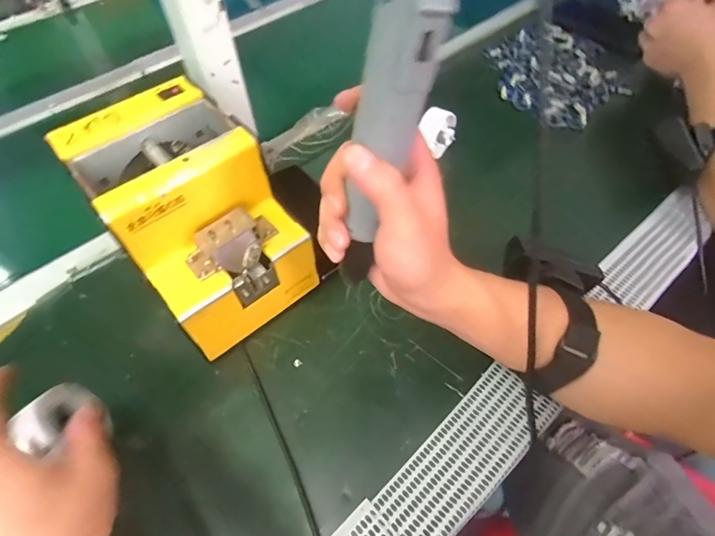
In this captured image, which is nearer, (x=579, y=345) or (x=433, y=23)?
(x=433, y=23)

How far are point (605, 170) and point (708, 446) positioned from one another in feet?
1.35

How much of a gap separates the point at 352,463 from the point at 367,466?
0.036 ft

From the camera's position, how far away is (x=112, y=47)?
0.97 m

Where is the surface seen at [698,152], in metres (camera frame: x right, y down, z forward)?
(0.343, -0.116, 0.435)

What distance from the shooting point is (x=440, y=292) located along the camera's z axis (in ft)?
0.88

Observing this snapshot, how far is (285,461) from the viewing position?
0.33m

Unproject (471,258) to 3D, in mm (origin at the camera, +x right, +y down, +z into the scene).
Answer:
(221, -19, 840)

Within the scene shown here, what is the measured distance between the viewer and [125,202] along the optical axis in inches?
11.81

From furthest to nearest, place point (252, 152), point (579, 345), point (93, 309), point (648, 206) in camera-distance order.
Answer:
point (648, 206), point (93, 309), point (252, 152), point (579, 345)

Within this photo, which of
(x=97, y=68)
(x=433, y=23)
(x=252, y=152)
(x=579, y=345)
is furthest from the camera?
(x=97, y=68)

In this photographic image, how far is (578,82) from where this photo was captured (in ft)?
1.98

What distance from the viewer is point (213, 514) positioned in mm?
310

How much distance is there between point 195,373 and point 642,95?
65.3cm

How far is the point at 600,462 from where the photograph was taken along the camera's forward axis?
47.8cm

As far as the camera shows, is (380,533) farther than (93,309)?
No

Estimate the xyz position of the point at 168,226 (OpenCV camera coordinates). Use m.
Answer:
(-0.147, -0.033, 0.337)

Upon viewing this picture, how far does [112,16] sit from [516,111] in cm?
87.4

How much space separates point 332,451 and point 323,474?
1.8 cm

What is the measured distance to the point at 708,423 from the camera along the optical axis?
0.963 feet

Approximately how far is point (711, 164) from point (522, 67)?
0.970 ft

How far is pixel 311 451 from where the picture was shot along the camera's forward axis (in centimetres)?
33.3
